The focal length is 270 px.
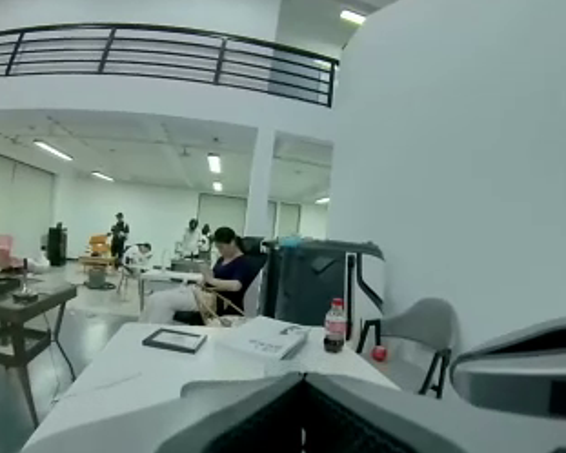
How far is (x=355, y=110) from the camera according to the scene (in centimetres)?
279.1

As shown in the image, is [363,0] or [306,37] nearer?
[363,0]

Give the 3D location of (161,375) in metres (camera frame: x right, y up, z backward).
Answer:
(-0.275, -0.330, -0.538)

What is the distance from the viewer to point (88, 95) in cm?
282.9

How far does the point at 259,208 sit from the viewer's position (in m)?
3.175

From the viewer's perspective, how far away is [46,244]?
5.606m

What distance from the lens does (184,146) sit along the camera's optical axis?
4.343m

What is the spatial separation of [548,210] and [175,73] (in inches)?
153.01

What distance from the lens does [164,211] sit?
20.129ft

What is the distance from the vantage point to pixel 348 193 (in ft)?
9.028

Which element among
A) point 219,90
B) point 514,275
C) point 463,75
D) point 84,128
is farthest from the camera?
point 84,128

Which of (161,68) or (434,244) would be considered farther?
(161,68)

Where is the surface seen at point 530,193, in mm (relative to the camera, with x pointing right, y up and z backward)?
(1110, 161, -968)

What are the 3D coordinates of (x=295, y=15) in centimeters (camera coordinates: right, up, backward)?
(18.0, 361.0, -404.4)

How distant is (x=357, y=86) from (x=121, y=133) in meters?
3.433

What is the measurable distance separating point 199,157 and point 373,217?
3.686 meters

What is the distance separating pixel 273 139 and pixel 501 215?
8.613 feet

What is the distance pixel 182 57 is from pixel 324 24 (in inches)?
102.01

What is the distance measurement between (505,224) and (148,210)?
6483mm

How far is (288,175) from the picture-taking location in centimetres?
509.8

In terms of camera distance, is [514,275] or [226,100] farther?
[226,100]

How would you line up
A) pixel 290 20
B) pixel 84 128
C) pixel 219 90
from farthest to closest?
pixel 290 20, pixel 84 128, pixel 219 90

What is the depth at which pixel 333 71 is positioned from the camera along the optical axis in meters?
3.514
